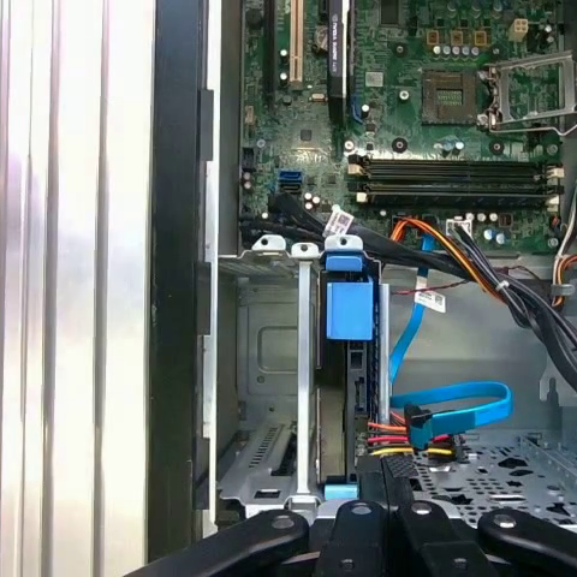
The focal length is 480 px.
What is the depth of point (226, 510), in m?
0.210
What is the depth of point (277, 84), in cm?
35.9
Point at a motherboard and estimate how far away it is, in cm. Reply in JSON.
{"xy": [372, 95], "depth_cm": 36.4}
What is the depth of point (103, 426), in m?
0.368
